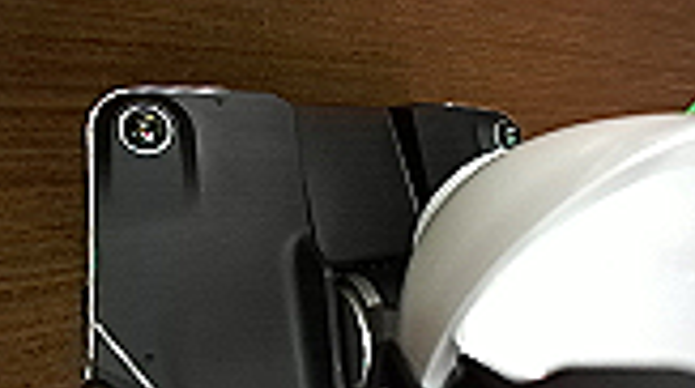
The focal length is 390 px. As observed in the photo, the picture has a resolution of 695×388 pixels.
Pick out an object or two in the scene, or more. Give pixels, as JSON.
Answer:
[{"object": "white bowl", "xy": [569, 249]}]

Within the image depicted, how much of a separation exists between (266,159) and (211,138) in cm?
6.8

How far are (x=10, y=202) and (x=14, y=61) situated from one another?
23.4cm

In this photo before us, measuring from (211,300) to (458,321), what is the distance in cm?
32.3

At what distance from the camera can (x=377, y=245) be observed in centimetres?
54.0

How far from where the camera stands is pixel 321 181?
0.537 metres

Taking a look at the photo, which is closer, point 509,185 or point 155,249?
point 509,185

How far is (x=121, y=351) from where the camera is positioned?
378 millimetres

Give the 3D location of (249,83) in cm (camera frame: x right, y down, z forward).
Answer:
(-19.7, -22.4, 78.1)

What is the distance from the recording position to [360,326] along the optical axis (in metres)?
0.407

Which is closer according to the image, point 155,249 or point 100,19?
point 155,249

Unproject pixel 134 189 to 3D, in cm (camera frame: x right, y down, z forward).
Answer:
(-22.7, -0.5, 41.5)

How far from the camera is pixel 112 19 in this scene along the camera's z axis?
699 mm

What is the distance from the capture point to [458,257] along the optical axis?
174 millimetres

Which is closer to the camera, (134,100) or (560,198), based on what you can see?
(560,198)

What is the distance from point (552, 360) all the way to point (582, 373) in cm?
7.3

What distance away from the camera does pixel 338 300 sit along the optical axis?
0.421 meters

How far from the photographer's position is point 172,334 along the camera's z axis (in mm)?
396
